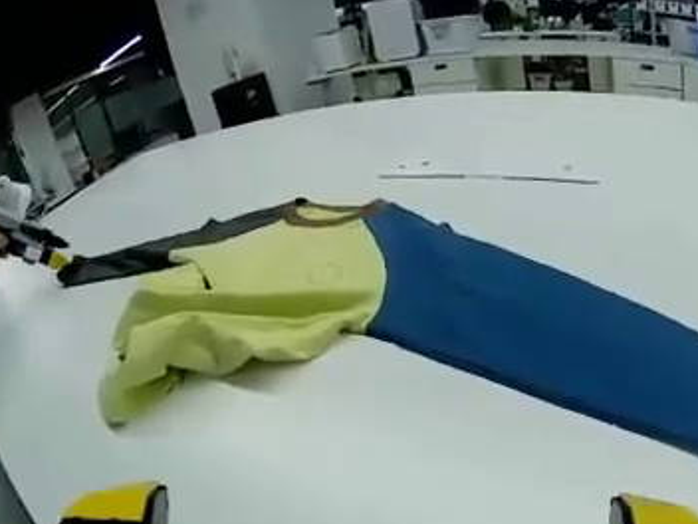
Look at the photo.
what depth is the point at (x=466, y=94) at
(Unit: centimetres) 101.4
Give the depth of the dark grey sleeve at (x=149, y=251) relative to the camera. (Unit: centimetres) 54.0
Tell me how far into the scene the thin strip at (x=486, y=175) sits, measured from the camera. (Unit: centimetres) 50.8
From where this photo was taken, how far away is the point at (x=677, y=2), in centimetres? 355.0
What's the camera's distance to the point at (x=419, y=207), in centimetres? 47.3
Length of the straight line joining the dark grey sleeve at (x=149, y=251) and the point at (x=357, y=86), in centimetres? 310.3
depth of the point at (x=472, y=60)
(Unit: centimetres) 207.9
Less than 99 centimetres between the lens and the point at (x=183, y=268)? yes
